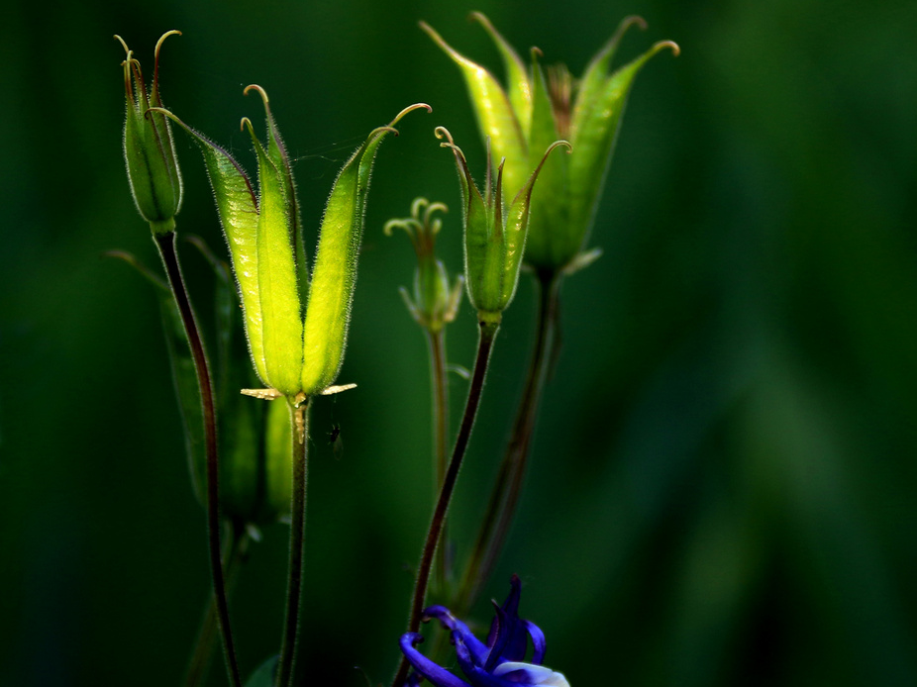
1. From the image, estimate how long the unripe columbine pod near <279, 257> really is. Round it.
3 cm
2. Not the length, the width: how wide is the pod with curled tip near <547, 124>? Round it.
3 cm
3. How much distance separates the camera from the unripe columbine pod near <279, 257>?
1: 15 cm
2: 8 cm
1: 15 cm
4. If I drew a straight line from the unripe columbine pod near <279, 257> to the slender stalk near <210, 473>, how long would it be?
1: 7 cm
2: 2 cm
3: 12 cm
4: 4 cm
2: 2 cm
